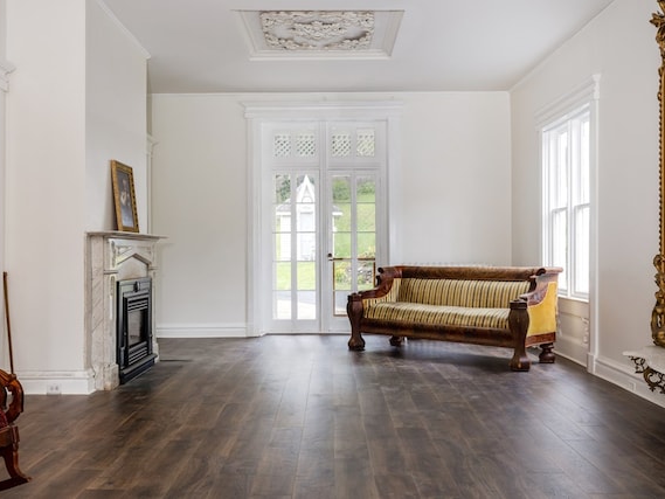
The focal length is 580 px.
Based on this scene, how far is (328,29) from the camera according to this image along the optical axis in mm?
5477

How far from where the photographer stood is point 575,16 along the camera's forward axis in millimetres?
4952

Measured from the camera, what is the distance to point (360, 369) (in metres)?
5.11

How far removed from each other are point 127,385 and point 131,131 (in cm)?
227

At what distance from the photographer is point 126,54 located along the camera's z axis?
17.0 ft

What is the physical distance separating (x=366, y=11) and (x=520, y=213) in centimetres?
320

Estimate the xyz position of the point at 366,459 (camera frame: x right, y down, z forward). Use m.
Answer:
(0.17, 1.04, 2.86)

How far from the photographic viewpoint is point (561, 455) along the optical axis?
115 inches

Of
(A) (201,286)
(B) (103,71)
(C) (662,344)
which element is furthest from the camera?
(A) (201,286)

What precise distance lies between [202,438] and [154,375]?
6.14 feet

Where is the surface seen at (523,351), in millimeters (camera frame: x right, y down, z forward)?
(1650, 882, 5063)

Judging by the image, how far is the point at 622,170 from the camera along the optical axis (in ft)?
14.8

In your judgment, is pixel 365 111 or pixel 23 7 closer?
pixel 23 7

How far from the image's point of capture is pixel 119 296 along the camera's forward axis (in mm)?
4559

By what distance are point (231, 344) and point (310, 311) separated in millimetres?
1193

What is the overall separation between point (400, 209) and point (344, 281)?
1131mm

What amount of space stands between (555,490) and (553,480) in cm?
11

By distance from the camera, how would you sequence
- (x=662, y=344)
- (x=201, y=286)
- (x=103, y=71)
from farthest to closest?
(x=201, y=286) → (x=103, y=71) → (x=662, y=344)

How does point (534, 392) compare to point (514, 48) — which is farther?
point (514, 48)

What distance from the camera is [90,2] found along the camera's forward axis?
14.4 ft

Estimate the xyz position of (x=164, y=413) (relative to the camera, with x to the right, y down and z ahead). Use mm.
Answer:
(-1089, 1058, 3724)

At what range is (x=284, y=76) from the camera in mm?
6555

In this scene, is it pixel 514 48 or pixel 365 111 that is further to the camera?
pixel 365 111
